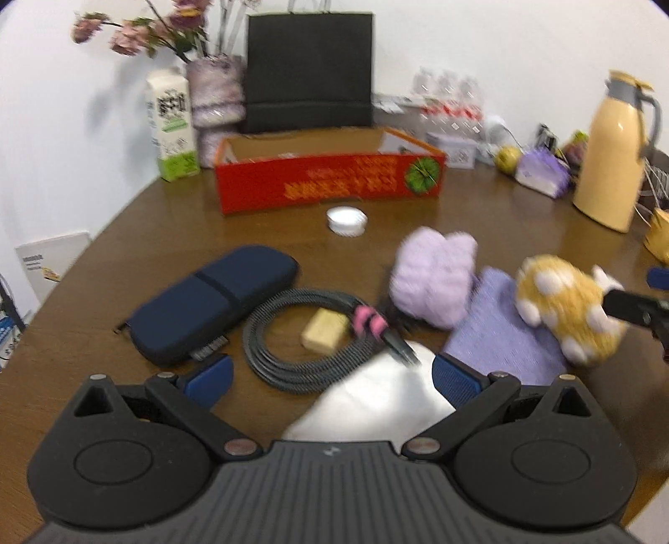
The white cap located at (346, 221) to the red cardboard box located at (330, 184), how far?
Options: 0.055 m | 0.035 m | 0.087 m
0.087 m
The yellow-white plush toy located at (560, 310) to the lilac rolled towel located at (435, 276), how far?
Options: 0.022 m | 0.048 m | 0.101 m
0.101 m
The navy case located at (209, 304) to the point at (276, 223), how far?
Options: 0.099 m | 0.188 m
0.188 m
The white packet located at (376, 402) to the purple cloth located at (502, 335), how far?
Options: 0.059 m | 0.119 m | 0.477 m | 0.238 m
0.119 m
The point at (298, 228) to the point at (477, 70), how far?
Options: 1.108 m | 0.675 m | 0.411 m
0.675 m
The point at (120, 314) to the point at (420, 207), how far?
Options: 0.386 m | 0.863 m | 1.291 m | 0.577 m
0.386 m
